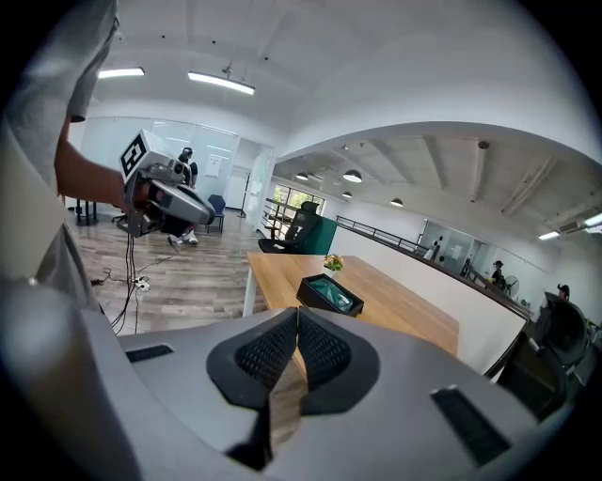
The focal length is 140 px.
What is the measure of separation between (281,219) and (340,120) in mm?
2314

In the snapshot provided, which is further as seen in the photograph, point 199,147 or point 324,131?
point 199,147

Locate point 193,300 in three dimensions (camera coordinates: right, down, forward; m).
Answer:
(-1.066, 0.612, 1.116)

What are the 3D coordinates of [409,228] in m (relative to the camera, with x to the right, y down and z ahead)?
(4.364, -0.362, 4.972)

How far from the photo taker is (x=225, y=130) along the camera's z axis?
2.638 meters

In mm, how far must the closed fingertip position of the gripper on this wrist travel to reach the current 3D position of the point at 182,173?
277

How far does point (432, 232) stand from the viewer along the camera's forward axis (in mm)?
4325

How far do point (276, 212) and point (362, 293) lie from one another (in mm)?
3030

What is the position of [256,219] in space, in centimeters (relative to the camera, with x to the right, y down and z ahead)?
(-129.5, -51.4, 384.7)

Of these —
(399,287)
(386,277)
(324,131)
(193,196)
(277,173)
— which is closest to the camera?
(193,196)

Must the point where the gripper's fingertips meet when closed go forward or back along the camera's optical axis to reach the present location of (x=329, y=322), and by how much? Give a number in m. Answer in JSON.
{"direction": "back", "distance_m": 0.023}

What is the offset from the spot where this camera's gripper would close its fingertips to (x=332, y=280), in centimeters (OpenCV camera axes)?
(12.8, 12.0, 44.6)

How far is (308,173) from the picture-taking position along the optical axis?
584.9cm

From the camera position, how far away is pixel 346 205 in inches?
251.93

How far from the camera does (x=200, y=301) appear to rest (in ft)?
3.766

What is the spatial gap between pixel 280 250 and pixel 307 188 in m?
4.660

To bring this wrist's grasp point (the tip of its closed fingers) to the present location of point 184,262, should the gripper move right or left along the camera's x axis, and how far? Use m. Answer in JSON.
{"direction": "left", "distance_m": 1.589}

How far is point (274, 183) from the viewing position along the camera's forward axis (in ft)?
17.279

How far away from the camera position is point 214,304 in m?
1.177

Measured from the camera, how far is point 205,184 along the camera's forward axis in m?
2.887

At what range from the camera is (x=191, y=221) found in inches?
6.27

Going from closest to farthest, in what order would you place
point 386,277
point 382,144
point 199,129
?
point 386,277 < point 199,129 < point 382,144

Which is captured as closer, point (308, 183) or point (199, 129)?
point (199, 129)

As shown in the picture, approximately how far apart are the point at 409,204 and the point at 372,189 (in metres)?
1.711

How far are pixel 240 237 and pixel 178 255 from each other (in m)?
1.524

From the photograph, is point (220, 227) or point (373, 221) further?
point (373, 221)

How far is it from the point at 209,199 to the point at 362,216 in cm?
600.5
